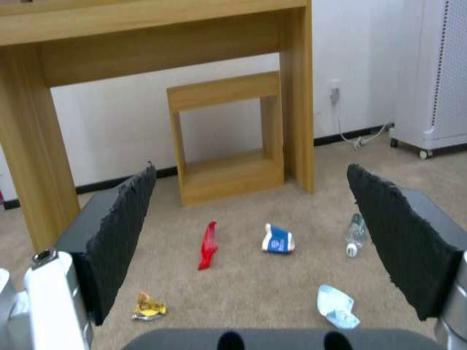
the blue-white carton length estimate:
11.5 cm
measured depth of the red wrapper @ <208, 244>:
91.7 cm
true distance the bottle to the yellow wrapper @ <148, 306>:
72.0 cm
the blue-white carton–the red wrapper @ <208, 244> distance:
26.9 cm
